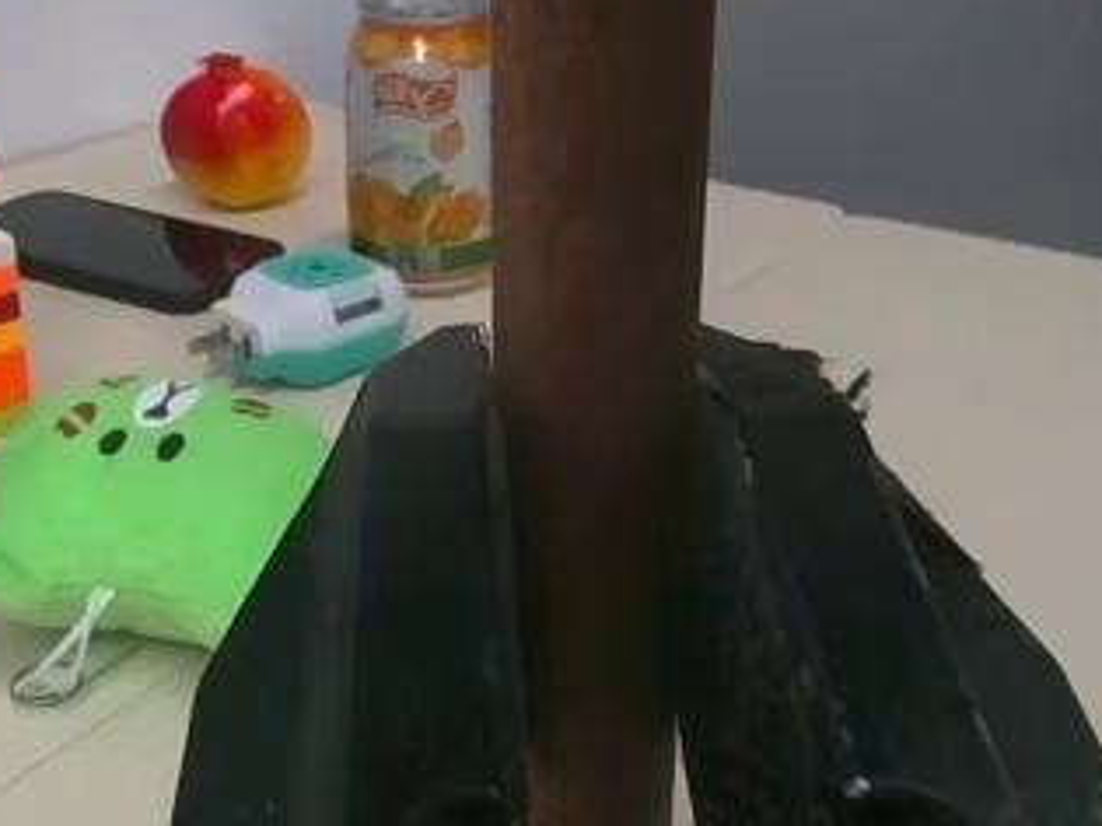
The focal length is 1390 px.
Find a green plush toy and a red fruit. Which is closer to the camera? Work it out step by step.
Green plush toy: pixel (148, 498), depth ≈ 33.6 cm
Red fruit: pixel (232, 124), depth ≈ 65.9 cm
Depths: 33.6 < 65.9
Closer: green plush toy
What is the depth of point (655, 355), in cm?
8.0
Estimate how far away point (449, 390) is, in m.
0.081
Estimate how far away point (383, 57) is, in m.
0.545
